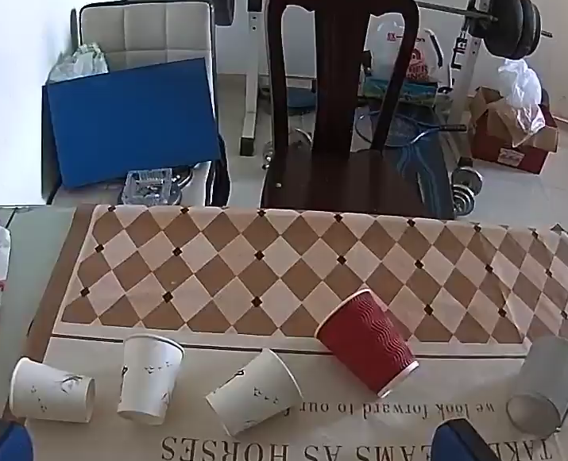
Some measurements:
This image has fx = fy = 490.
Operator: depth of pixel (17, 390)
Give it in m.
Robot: Its depth is about 0.475 m.
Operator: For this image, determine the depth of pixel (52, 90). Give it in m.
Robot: Roughly 1.179 m from the viewpoint.
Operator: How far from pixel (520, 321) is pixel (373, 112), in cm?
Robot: It comes to 158.3 cm.
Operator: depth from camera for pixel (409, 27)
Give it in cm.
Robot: Approximately 130.0 cm.
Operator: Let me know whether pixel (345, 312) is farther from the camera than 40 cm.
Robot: Yep.
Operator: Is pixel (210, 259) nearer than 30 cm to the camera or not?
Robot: Nope.
